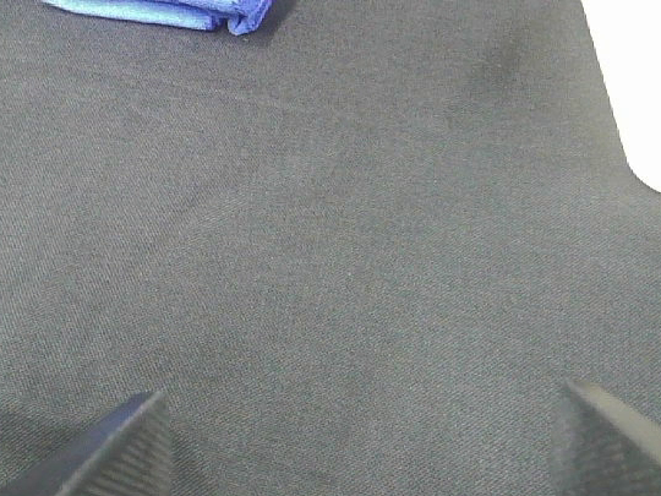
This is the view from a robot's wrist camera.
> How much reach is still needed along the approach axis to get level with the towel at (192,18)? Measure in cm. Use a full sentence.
In the gripper's forward direction, the gap from the tips to the towel at (192,18) measures 38.5 centimeters.
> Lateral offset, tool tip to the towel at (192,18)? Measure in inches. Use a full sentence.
The left/right displacement of the towel at (192,18) relative to the tool tip is 4.3 inches left.
